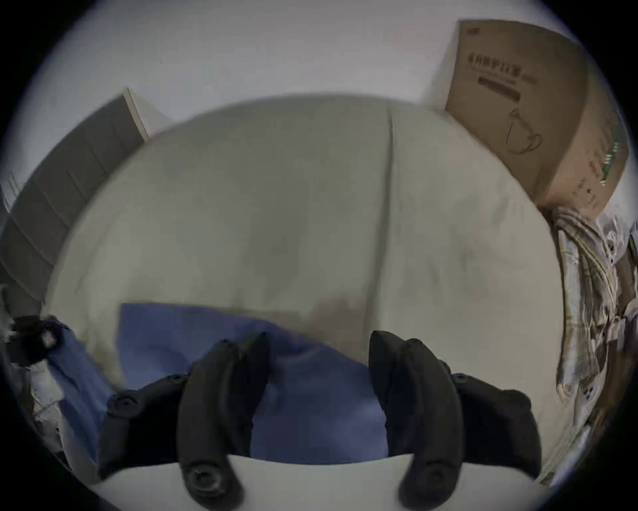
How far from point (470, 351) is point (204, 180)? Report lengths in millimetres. Roughly 356 millimetres
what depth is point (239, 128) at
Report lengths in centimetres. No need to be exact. Roughly 32 centimetres
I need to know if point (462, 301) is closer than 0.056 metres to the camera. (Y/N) N
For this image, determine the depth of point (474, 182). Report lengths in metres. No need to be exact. Roughly 0.21 metres
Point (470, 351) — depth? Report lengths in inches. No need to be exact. Roughly 4 inches
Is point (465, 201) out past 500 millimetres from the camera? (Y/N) N
